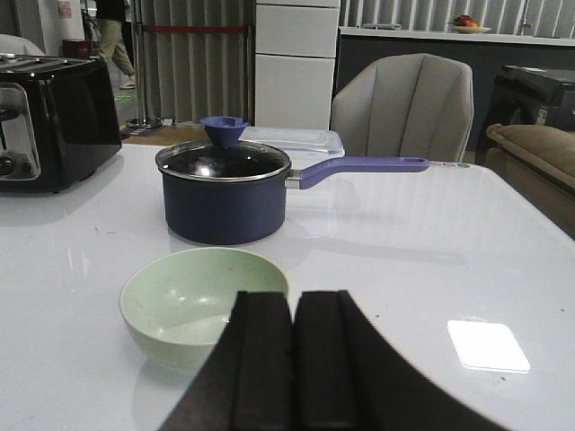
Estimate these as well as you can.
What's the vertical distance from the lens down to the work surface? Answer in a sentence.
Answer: The camera is at 26.5 centimeters.
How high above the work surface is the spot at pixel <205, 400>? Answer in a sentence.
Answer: It's 20.4 centimeters up.
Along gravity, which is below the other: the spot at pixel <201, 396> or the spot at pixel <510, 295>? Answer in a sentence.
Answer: It's the spot at pixel <510, 295>.
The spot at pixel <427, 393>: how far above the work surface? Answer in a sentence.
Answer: Its height is 20.6 centimeters.
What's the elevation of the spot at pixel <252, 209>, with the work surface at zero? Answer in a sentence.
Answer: Its height is 4.7 centimeters.
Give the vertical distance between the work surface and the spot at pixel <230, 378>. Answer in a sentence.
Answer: Its height is 20.3 centimeters.
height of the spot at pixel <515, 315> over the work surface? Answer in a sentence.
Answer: It's 0.0 centimeters up.
